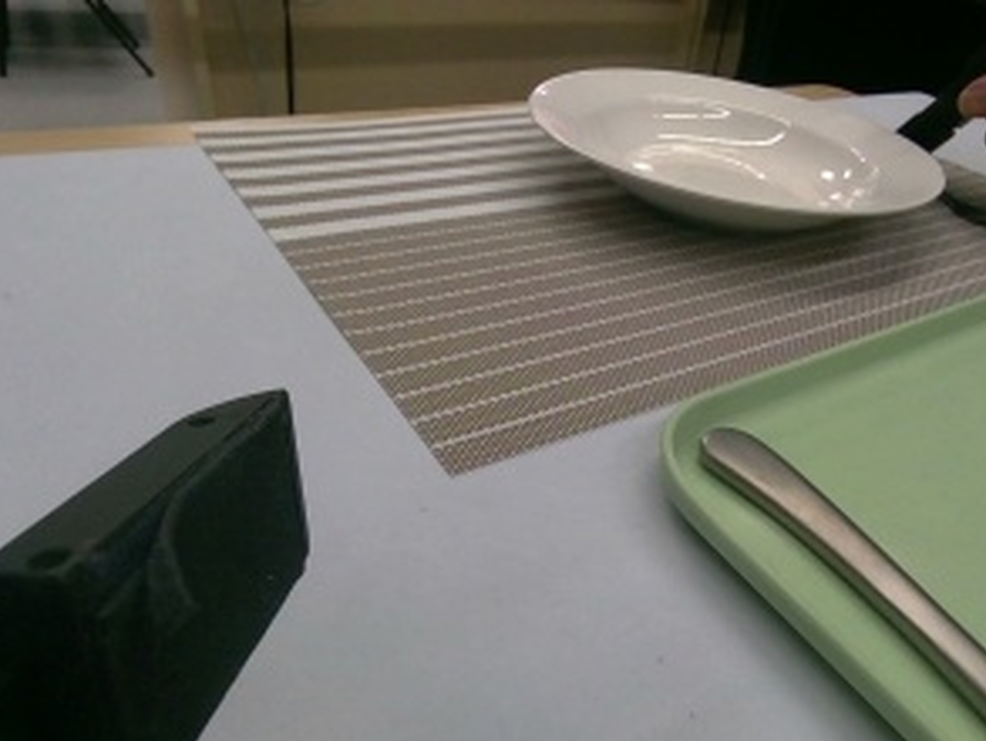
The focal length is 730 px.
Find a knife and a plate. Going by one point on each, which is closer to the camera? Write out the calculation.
Knife: at (745, 463), depth ≈ 20.3 cm
Plate: at (752, 159), depth ≈ 43.0 cm
Depths: 20.3 < 43.0
Answer: knife
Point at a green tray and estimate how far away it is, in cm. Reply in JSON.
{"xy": [903, 415], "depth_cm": 24.5}
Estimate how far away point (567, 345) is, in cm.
25.8
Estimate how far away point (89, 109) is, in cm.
231.3
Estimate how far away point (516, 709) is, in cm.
14.8
